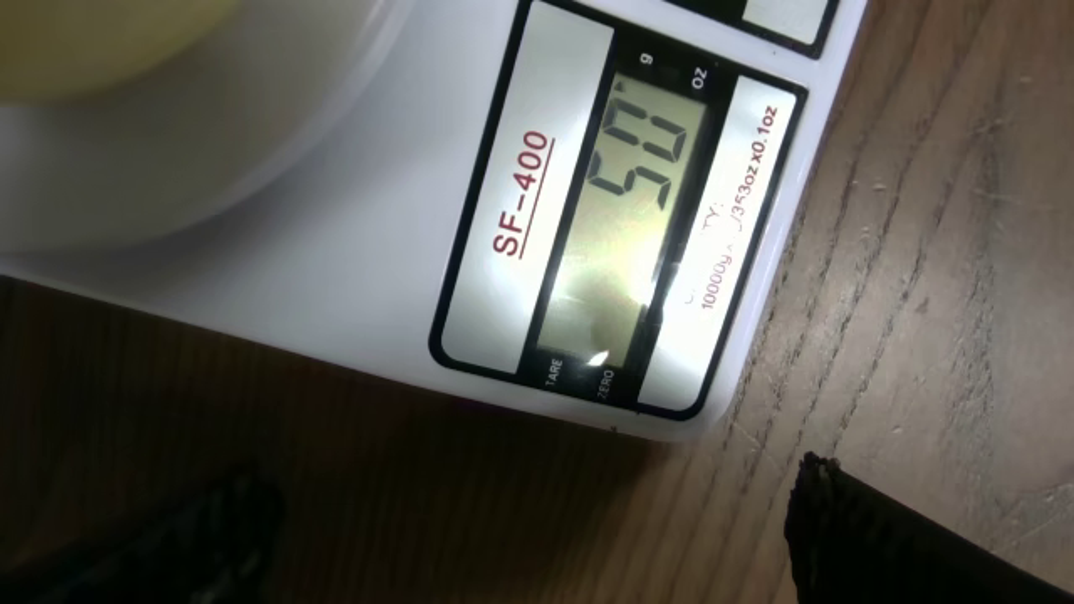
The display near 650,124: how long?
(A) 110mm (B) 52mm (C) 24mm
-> (B)
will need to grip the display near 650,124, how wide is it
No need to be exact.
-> 18mm
